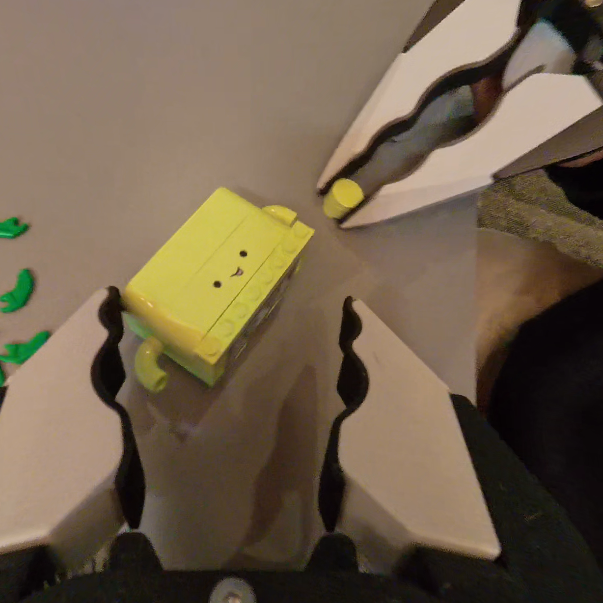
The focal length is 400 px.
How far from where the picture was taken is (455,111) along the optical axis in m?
0.27

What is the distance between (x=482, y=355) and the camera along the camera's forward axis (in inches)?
9.33

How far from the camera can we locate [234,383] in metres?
0.16

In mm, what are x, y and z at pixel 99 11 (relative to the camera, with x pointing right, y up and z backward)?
(-103, 146, -200)

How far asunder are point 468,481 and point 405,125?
165mm

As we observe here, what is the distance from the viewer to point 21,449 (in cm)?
6.5

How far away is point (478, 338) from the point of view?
0.24 meters

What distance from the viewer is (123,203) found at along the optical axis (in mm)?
171

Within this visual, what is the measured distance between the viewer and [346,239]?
0.21 meters

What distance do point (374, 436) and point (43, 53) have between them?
0.728 feet

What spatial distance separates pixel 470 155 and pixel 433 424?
136 mm

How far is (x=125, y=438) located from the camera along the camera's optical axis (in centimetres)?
7.1

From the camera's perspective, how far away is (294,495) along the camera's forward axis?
0.515ft

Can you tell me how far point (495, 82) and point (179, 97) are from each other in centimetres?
15.5

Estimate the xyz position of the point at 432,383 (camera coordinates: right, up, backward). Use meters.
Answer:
(0.030, -0.020, -0.097)

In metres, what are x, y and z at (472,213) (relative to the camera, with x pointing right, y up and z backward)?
(0.094, 0.048, -0.248)

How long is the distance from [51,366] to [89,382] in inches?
0.51
